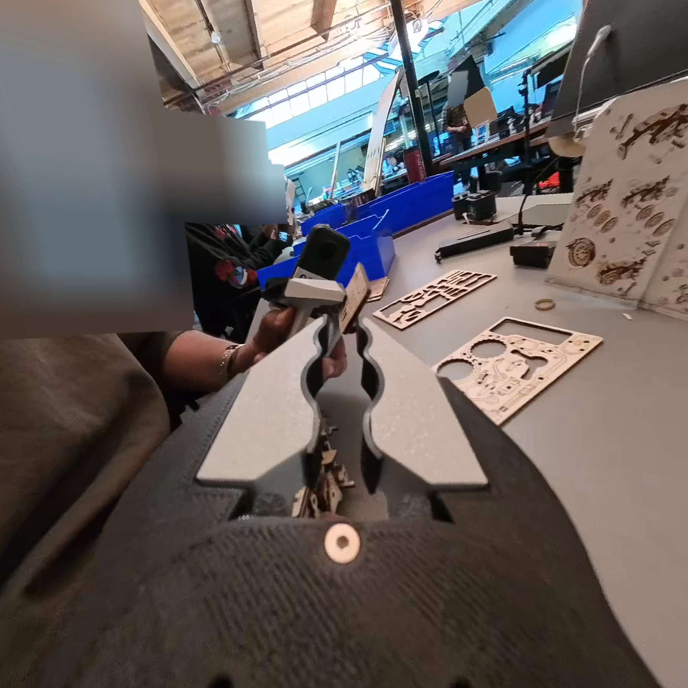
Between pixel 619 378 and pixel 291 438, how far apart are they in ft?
0.813

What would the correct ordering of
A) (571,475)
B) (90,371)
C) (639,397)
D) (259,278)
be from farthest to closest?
(259,278) → (90,371) → (639,397) → (571,475)

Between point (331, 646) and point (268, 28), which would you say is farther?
point (268, 28)

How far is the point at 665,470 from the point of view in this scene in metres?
0.151

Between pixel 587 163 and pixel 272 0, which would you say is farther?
pixel 272 0

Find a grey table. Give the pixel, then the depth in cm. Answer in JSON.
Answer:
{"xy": [502, 290], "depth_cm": 37.6}

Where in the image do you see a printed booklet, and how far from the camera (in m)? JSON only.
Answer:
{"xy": [632, 224], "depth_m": 0.249}

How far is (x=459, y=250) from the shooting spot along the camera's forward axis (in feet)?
1.810

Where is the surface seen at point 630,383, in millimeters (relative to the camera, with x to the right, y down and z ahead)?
(198, 28, 199)

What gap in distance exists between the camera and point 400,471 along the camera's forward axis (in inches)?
2.64

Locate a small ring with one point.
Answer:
(545, 303)

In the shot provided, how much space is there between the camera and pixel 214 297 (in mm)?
1166

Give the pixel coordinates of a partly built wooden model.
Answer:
(324, 485)

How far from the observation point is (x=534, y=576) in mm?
46

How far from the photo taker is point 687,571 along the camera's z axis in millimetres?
119

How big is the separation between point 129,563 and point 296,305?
0.171 meters

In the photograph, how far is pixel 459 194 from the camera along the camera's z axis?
783 mm

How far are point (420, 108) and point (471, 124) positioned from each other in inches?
52.58

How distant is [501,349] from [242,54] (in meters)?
6.977

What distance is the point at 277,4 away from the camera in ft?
13.611

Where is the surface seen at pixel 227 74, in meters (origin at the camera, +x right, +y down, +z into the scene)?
(-1.925, -4.444, 4.764)
